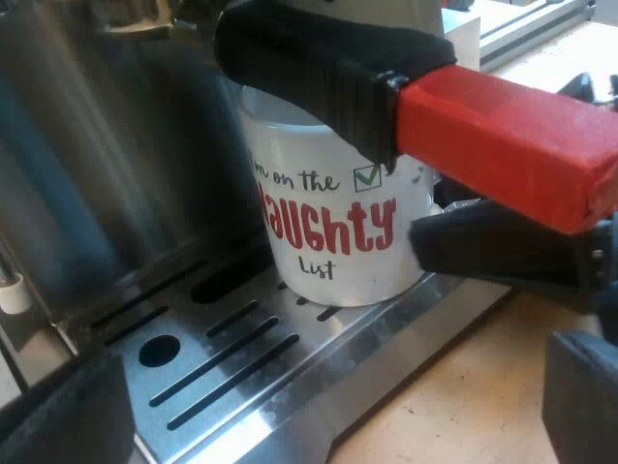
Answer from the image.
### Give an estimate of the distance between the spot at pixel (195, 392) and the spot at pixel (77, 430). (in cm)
around 14.7 cm

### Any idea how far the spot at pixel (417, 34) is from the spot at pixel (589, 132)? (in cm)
around 5.1 cm

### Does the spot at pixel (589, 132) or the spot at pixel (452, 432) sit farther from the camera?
the spot at pixel (452, 432)

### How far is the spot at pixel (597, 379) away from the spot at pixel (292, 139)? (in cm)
around 14.8 cm

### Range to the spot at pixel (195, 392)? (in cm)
around 24.2 cm

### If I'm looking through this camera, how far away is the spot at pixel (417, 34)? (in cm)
around 14.2 cm

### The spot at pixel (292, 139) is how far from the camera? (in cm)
around 22.1 cm

